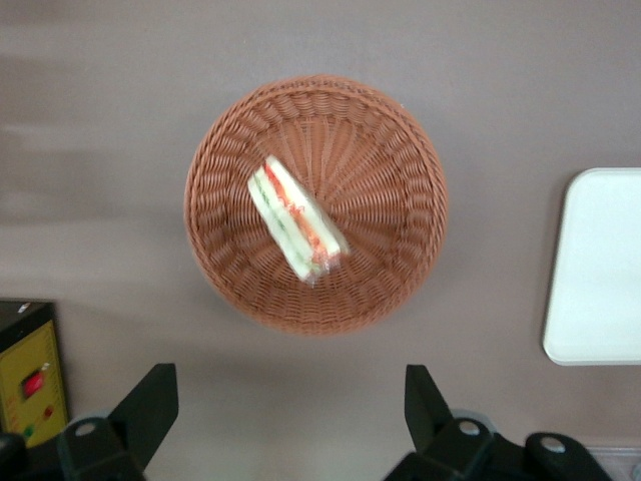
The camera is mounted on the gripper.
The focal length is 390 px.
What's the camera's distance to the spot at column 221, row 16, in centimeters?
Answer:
The depth is 43.1 centimetres.
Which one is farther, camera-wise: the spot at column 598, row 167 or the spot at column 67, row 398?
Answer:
Looks like the spot at column 67, row 398.
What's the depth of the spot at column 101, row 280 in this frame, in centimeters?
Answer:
The camera is 50.9 centimetres from the spot at column 101, row 280.
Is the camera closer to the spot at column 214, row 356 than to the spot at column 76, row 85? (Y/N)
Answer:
N
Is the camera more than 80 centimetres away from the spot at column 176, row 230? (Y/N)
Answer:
N
